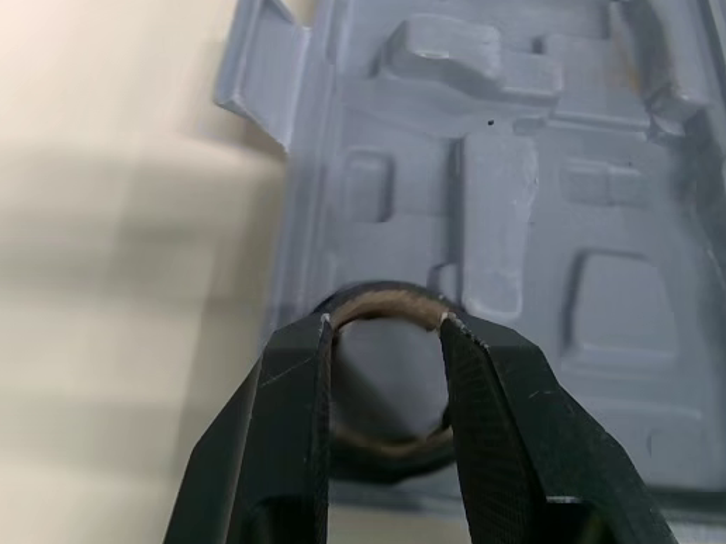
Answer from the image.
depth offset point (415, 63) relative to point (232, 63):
29 millimetres
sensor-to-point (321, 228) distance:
133 millimetres
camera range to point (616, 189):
152 millimetres
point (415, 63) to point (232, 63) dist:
55 millimetres
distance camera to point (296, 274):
122 millimetres
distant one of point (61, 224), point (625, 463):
point (61, 224)
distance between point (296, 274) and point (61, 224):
64 millimetres
